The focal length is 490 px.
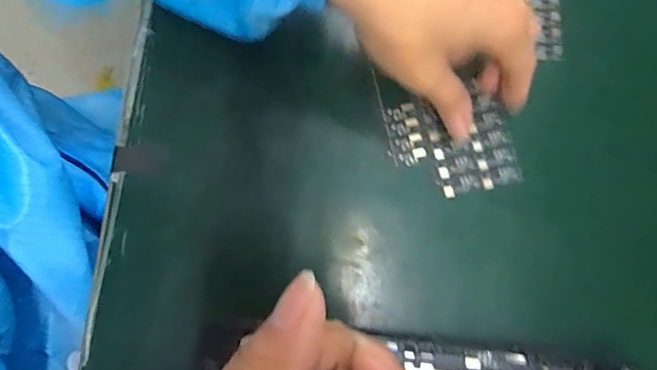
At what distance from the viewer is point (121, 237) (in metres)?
0.298

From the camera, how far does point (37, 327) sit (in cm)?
34.1

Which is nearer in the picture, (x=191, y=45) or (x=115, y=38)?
(x=191, y=45)

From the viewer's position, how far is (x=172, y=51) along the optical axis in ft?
1.050

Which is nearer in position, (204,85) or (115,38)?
(204,85)

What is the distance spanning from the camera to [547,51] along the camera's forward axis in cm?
31.9

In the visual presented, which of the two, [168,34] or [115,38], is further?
[115,38]

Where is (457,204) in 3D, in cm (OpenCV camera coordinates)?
(7.9, 1.2, 30.6)

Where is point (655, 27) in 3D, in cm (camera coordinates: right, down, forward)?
(22.2, -10.7, 33.5)

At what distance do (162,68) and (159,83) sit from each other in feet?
0.035

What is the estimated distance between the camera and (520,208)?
1.040 feet

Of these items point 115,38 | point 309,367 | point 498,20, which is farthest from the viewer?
point 115,38

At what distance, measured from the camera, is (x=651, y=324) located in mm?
314

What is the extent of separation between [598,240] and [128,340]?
0.986 feet

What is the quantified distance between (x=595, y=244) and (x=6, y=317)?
0.370 metres

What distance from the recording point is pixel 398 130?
310 mm

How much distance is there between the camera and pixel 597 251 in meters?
0.322

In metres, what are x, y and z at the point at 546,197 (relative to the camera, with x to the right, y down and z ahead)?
(0.140, 0.008, 0.320)

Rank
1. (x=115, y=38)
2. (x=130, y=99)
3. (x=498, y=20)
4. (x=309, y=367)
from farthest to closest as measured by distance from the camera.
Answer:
1. (x=115, y=38)
2. (x=130, y=99)
3. (x=498, y=20)
4. (x=309, y=367)

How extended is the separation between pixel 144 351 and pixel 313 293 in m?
0.202

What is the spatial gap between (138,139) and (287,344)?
0.214 m

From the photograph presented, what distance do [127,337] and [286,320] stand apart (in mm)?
202

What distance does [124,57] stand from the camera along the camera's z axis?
0.842 m
